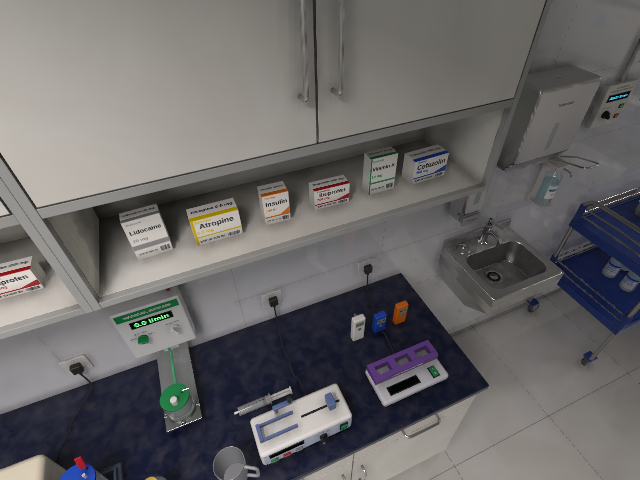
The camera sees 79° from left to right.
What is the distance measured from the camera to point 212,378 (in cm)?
148.2

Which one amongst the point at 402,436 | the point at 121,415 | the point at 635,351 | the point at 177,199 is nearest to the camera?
the point at 177,199

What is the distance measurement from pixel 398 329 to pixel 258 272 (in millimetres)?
640

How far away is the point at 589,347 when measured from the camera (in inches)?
98.02

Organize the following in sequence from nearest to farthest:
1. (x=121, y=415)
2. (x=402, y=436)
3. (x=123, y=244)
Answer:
1. (x=123, y=244)
2. (x=121, y=415)
3. (x=402, y=436)

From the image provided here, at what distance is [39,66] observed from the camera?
1.793 feet

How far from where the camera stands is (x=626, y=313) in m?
2.151

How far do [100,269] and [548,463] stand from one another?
230.5cm

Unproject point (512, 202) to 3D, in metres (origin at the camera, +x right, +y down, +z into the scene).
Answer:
(0.934, -0.182, 1.869)

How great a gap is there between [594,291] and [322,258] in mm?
1638

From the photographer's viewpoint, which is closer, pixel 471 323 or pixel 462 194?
pixel 462 194

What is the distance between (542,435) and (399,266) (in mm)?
1293

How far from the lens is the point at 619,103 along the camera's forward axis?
165.2 centimetres

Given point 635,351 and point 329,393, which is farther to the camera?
point 635,351

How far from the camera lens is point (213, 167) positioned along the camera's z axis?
29.84 inches

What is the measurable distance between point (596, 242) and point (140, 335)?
2.225m

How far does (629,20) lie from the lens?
1.410m

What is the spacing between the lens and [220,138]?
0.721 metres

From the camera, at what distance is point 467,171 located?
3.922 feet

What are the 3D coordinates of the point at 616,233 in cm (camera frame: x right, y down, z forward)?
(158.6, -3.5, 205.9)

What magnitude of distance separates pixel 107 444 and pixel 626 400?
8.793 feet

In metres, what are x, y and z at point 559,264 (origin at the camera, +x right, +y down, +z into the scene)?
(1.507, 0.154, 2.422)

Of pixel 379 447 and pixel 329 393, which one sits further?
pixel 379 447
